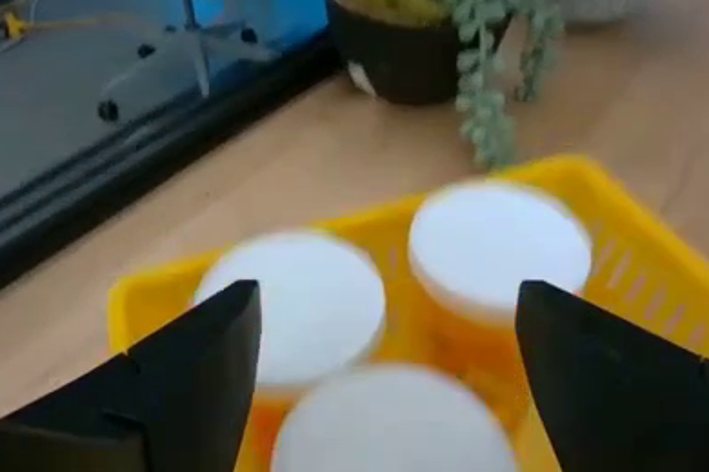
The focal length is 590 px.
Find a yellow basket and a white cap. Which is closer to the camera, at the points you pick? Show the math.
Yellow basket: at (657, 285), depth ~ 16.3 cm
White cap: at (393, 451), depth ~ 10.6 cm
Comparison: 10.6 < 16.3
Closer to the camera: white cap
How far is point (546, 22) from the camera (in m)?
0.292
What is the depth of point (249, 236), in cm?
25.0
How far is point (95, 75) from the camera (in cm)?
215.4
